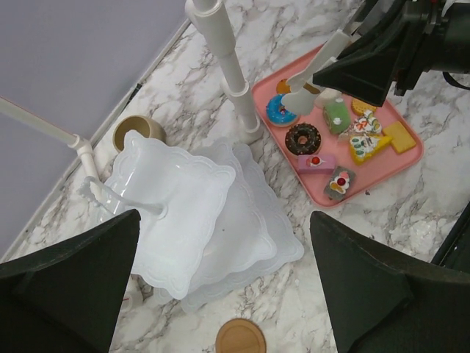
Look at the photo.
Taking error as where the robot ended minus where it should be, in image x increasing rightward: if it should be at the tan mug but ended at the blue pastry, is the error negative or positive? positive
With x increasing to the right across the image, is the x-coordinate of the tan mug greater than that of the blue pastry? no
